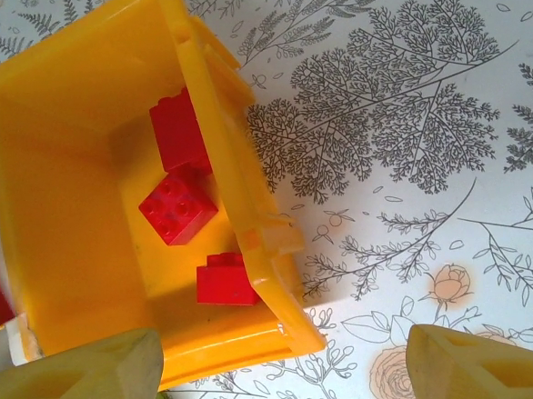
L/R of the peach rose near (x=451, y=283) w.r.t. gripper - right
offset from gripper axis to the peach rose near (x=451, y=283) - right by 8.7cm, then down by 4.0cm
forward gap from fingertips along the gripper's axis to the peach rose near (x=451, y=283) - 7.7cm
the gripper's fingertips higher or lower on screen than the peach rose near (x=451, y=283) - lower
